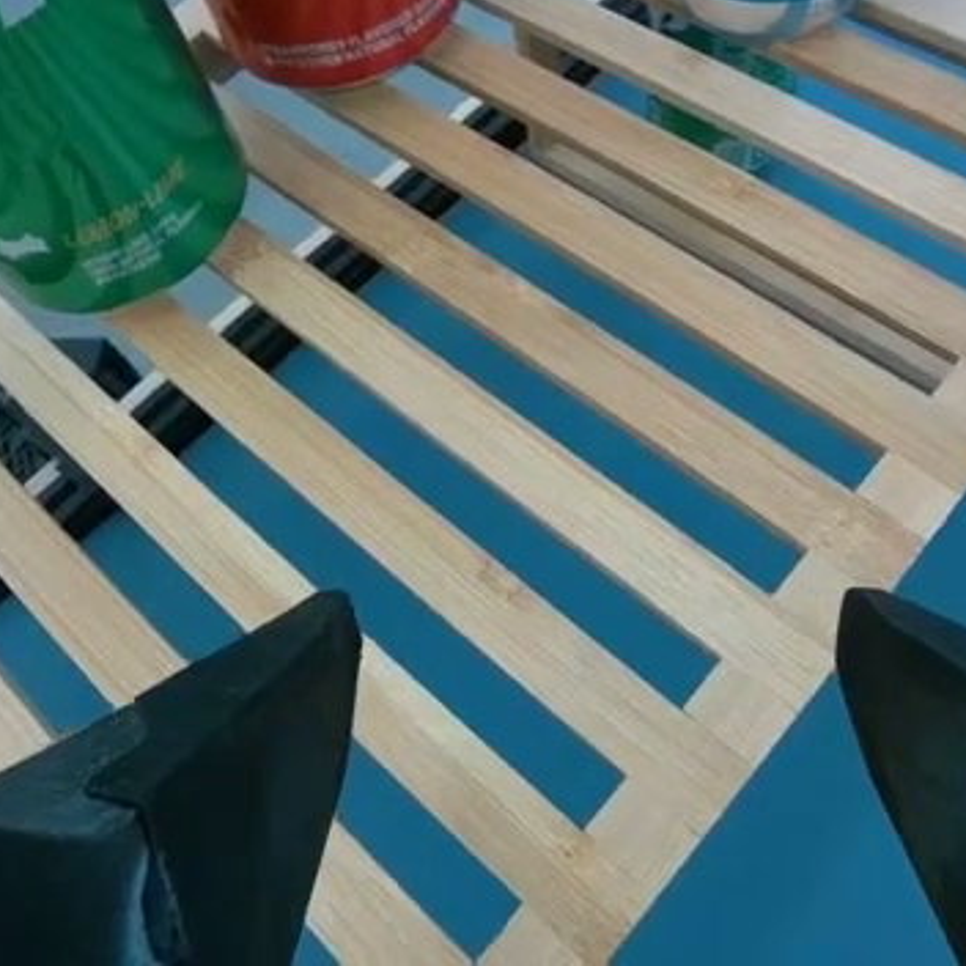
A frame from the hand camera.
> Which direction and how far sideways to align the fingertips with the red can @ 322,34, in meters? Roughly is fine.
Left: 0.06 meters.
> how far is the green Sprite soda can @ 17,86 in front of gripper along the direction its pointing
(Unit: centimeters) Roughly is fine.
Approx. 7 centimeters.
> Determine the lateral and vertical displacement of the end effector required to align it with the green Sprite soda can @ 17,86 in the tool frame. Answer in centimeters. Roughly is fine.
Left: 10 centimeters and up: 7 centimeters.
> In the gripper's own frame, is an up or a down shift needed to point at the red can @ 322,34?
Up.
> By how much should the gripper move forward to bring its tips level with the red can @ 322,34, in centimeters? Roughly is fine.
Approx. 13 centimeters.
